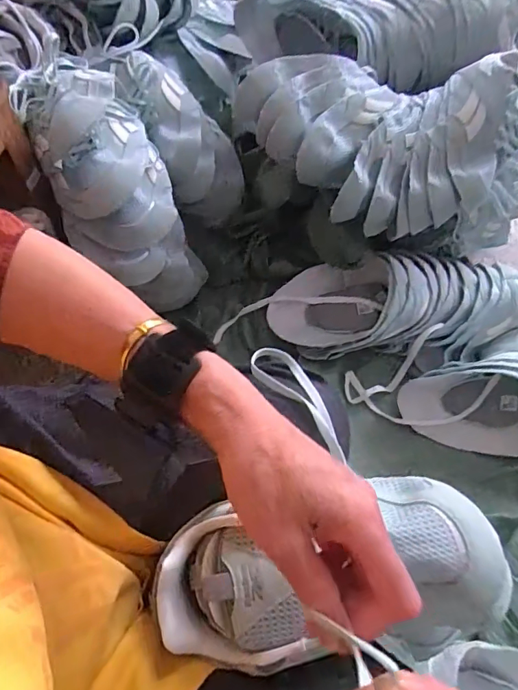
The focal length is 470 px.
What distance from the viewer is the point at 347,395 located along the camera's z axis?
32.83 inches

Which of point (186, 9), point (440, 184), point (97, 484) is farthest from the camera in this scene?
point (186, 9)

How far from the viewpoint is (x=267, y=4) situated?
70.9cm

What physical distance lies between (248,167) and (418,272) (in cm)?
36.2

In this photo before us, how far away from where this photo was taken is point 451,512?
339 millimetres

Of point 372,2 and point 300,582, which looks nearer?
point 300,582

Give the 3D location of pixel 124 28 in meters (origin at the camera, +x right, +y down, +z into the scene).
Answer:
(-0.225, -0.532, 0.750)

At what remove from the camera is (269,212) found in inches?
33.62

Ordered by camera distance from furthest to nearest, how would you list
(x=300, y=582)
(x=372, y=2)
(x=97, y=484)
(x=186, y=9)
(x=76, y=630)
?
1. (x=186, y=9)
2. (x=372, y=2)
3. (x=97, y=484)
4. (x=76, y=630)
5. (x=300, y=582)

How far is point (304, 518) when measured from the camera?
0.238 metres

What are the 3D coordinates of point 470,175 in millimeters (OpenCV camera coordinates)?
(295, -238, 637)

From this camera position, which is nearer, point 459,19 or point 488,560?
point 488,560

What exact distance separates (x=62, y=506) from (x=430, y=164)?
1.998ft

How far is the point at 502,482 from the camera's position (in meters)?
0.764

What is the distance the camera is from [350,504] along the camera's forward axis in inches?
9.40

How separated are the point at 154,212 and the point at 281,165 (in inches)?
11.56

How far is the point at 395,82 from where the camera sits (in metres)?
0.711

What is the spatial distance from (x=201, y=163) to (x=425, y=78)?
375mm

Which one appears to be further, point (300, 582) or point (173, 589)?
point (173, 589)

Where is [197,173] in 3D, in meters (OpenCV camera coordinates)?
(-0.097, -0.275, 0.725)

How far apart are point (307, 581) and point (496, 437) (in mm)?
653

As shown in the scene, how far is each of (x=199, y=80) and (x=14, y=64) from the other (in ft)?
1.134

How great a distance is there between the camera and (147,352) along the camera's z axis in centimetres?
25.3
